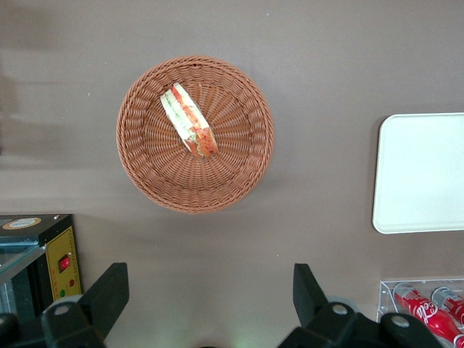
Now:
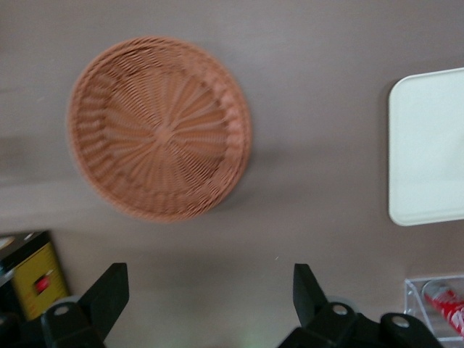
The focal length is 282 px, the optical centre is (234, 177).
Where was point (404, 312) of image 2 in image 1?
[379, 309]
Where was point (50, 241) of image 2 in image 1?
[72, 225]
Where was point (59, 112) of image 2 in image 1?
[104, 107]
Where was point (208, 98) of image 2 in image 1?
[239, 112]
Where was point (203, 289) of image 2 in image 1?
[209, 280]
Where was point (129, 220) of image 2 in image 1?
[151, 211]
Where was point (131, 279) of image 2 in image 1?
[143, 267]
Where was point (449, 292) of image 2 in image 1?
[414, 291]
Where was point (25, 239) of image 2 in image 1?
[54, 219]
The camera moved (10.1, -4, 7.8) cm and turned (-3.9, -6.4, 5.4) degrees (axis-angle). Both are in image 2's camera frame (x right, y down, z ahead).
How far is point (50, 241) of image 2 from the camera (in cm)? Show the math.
Same point in image 1: (72, 225)
Lens distortion: small
Without the rotation = (72, 225) rotated by (3.9, 6.4, -5.4) degrees = (117, 216)
Disparity in x = 117 - 50 = 67 px
Pixels from centre = 117 - 234 = -117 px
Depth = (focal length × move right - pixels from centre × move ahead) / disparity = (282 × 10.1 - (-117) × 7.8) / 67 = (2848.2 - (-912.6)) / 67 = 3760.8 / 67 = 56.1 cm
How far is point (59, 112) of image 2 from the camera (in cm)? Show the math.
Same point in image 1: (104, 107)
Lens distortion: small
Without the rotation = (104, 107) rotated by (3.9, 6.4, -5.4) degrees = (132, 101)
Disparity in x = 132 - 59 = 73 px
Pixels from centre = 132 - 234 = -102 px
Depth = (focal length × move right - pixels from centre × move ahead) / disparity = (282 × 10.1 - (-102) × 7.8) / 73 = (2848.2 - (-795.6)) / 73 = 3643.8 / 73 = 49.9 cm
